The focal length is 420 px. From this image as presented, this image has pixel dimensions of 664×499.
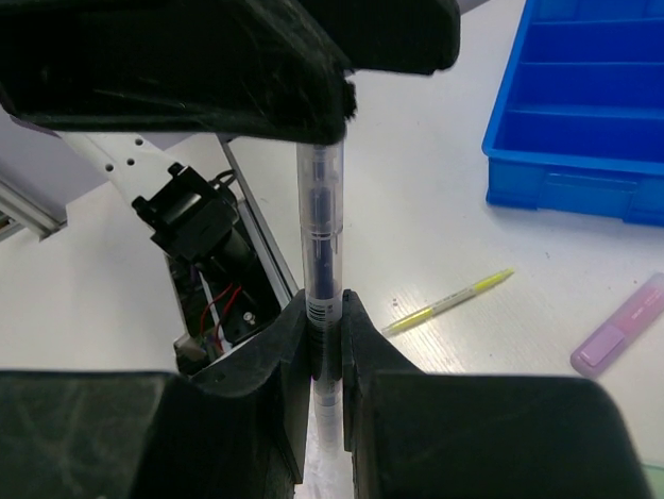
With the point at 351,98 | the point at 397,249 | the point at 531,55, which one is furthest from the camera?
the point at 531,55

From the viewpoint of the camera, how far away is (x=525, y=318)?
15.02 inches

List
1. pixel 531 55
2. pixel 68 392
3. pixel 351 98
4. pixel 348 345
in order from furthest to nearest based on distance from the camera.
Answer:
pixel 531 55 > pixel 348 345 > pixel 351 98 > pixel 68 392

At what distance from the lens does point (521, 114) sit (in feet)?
1.455

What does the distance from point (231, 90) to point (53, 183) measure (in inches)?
28.13

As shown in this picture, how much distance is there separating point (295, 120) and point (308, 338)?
0.229 feet

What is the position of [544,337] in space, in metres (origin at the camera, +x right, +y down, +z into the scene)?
(0.191, 0.079, 0.367)

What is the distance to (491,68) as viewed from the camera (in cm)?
58.6

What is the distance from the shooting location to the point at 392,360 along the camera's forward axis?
8.5 cm

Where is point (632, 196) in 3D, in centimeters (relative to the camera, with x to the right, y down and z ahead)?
(27.7, -4.9, 37.2)

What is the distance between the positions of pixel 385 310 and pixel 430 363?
72 millimetres

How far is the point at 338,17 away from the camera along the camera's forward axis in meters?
0.089

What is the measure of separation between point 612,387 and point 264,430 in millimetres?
369

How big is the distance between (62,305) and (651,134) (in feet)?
2.384

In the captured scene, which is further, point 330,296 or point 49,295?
point 49,295

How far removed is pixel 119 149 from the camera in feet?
1.262

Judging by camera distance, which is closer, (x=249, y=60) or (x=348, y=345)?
(x=249, y=60)

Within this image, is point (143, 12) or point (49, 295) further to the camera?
point (49, 295)

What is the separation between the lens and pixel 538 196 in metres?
0.421

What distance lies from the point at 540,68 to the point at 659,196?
0.673 ft

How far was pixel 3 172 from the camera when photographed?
1.988 feet

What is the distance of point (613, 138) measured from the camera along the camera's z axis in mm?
422

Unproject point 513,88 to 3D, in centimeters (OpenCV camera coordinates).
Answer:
(20.4, -18.0, 45.8)
